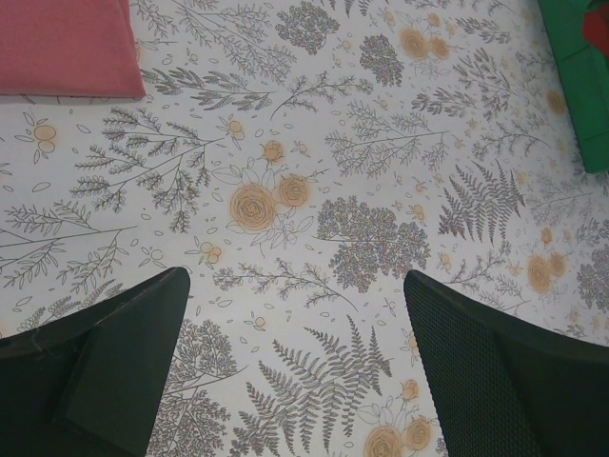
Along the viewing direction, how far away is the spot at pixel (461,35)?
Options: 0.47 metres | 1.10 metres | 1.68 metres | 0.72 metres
0.47 metres
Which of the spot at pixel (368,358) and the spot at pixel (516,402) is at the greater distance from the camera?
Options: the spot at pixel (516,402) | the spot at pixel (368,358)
the spot at pixel (368,358)
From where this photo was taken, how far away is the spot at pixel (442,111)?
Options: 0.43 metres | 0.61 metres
0.43 metres
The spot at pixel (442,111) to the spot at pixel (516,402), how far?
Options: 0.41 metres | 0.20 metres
0.41 metres
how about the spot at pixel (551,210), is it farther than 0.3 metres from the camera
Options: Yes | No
Yes
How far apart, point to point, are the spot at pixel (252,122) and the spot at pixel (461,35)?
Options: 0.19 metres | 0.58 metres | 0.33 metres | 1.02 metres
0.33 metres
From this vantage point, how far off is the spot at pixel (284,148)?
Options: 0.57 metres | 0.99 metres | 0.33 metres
0.33 metres
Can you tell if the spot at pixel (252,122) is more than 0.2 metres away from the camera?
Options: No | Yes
Yes
